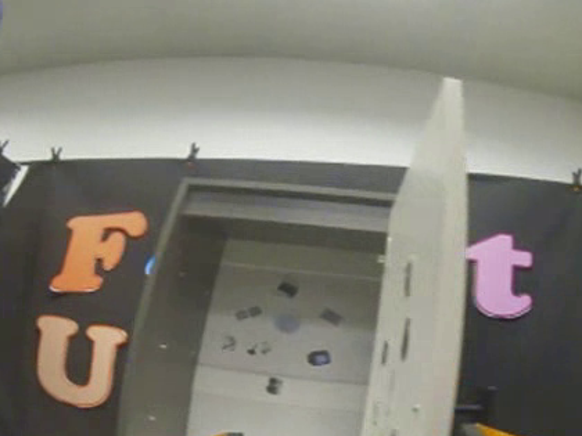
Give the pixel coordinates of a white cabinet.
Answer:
(275, 346)

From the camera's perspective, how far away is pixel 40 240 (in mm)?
1236

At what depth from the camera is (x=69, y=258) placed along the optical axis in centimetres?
118.5

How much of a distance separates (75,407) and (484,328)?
1.062 meters

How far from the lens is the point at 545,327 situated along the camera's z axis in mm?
947

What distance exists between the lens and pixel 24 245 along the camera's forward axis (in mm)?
1229

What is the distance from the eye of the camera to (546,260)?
1.029 metres

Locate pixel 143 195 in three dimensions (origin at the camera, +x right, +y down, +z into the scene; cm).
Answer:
(-42.4, -8.2, 125.9)

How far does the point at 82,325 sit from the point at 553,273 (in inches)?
48.82

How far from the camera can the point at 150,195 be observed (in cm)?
125.7

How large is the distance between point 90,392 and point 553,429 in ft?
3.783

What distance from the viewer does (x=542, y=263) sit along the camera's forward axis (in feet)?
3.370

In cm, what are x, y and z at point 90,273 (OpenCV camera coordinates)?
(-55.2, 15.4, 115.4)

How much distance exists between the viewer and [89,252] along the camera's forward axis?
1185 mm

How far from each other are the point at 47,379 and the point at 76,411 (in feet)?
0.432
